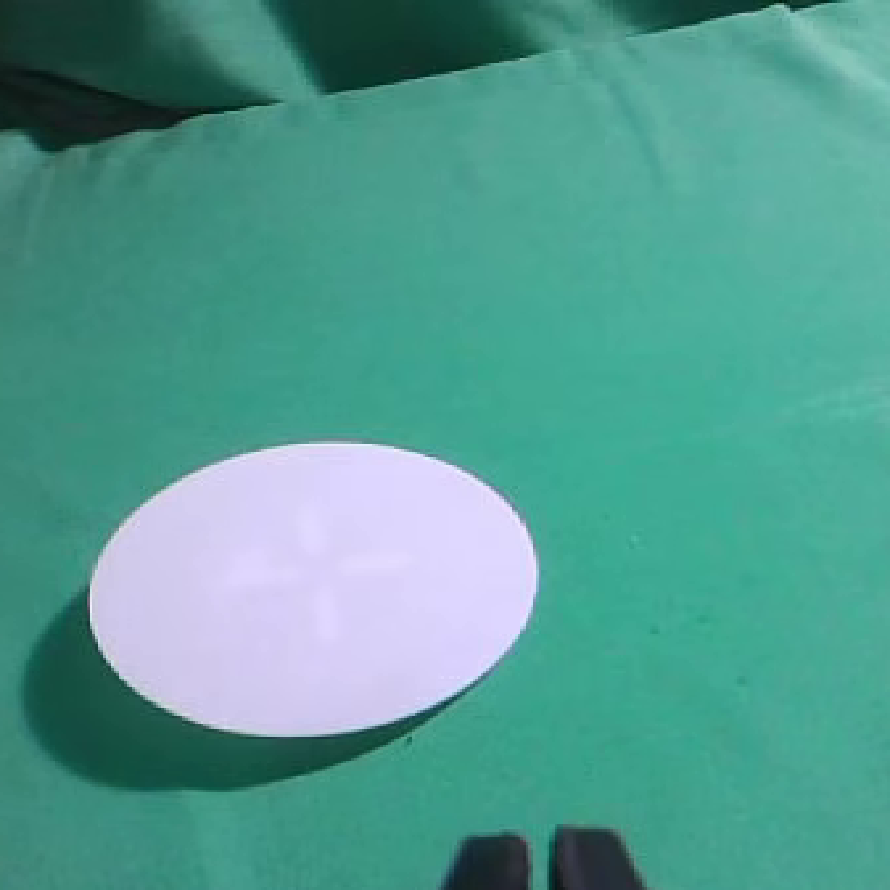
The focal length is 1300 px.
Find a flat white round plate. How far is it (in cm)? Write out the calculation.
Pixel: (315, 590)
Opposite edges: (91, 588), (537, 588)
Span in pixels = 537 - 91 = 446 px
Actual span: about 11.8 cm
Depth = focal length * actual span / span in pixels = 1300 * 11.8 / 446 = 34.4 cm
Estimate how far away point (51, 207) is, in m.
0.60
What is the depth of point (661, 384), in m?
0.41
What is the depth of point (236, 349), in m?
0.47
